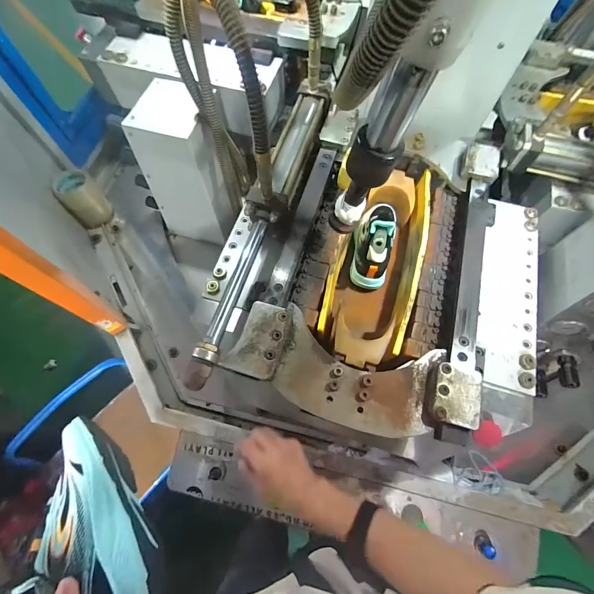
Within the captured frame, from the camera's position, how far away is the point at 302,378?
18.26 inches

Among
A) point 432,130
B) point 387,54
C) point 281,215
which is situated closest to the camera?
point 387,54

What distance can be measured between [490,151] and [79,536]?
0.825 m

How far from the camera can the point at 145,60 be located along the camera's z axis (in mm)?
651

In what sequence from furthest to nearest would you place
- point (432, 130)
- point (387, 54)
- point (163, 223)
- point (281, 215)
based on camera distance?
1. point (163, 223)
2. point (432, 130)
3. point (281, 215)
4. point (387, 54)

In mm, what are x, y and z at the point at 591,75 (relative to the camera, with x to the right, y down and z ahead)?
(453, -342, 489)

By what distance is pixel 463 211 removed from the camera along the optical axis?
1.949 feet

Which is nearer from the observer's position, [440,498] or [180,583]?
[440,498]

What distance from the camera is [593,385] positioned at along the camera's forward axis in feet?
2.321

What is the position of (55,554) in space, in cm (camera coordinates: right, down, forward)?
(-21.4, 22.8, 28.1)

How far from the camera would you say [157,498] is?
0.808 meters

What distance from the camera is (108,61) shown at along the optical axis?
64.5 centimetres

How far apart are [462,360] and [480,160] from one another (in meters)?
0.396

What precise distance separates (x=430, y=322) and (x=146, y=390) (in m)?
0.548

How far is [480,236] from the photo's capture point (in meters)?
0.550

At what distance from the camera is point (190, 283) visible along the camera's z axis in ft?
2.718

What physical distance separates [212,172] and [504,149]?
1.978ft

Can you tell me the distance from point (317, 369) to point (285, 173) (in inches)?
13.52

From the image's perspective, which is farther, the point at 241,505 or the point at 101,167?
the point at 101,167

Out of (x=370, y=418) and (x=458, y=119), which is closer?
(x=370, y=418)

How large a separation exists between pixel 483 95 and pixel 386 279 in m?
0.416

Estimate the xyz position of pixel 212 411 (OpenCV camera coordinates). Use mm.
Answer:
(-183, 248, 689)

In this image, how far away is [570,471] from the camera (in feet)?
2.119
